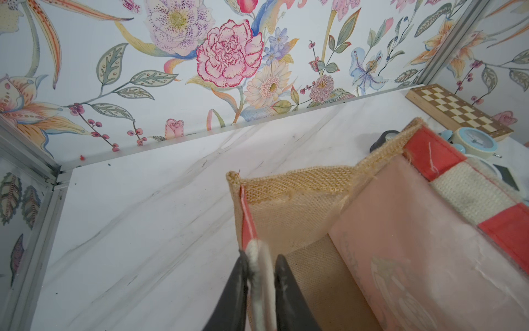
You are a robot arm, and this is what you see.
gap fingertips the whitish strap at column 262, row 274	1.1 centimeters.
